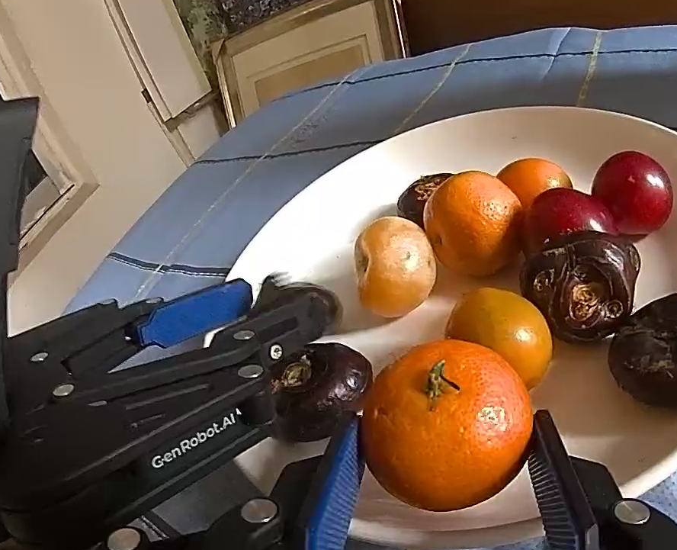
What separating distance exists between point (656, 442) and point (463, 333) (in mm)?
72

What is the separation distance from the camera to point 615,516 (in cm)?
6.2

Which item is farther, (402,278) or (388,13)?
(388,13)

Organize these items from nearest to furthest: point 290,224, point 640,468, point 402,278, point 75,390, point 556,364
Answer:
point 640,468
point 75,390
point 556,364
point 402,278
point 290,224

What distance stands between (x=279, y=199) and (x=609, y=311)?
0.979ft

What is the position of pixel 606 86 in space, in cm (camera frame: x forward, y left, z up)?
(32.2, -21.3, 16.3)

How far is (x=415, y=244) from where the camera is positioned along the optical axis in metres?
0.194

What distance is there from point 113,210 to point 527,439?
1.378 meters

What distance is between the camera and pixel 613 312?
0.142m

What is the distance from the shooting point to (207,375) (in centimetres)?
12.4

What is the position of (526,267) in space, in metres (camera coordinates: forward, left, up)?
(0.157, -0.066, 0.003)

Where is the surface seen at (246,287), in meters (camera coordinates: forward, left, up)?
(0.223, 0.044, -0.005)

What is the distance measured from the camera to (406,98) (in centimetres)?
45.5

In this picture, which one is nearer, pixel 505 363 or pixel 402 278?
pixel 505 363

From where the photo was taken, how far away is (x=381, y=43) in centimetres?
106.9

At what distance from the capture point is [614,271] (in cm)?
13.9

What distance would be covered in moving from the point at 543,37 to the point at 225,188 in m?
0.384

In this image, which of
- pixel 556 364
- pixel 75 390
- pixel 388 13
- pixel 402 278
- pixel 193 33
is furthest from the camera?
pixel 193 33

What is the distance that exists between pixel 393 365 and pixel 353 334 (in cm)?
10.6

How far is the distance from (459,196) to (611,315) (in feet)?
0.263

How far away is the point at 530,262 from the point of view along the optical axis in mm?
156

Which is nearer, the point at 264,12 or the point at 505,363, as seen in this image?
the point at 505,363

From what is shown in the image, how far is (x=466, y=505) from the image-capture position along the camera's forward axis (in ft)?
0.324
